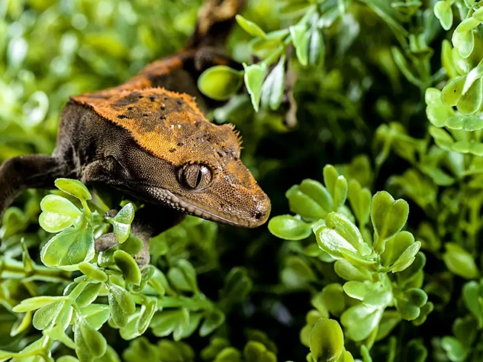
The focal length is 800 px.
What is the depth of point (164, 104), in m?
0.178
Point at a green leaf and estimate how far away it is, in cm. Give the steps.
Position in the image: (387, 217)
Edge pixels: (380, 252), (390, 195)
Size in pixels = sqrt((390 - 380)^2 + (252 - 195)^2) = 58 px
Real size: about 1.1 cm
Depth = focal length * real size / size in pixels = 800 * 1.1 / 58 = 15.2 cm
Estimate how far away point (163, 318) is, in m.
0.177
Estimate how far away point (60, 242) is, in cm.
14.9
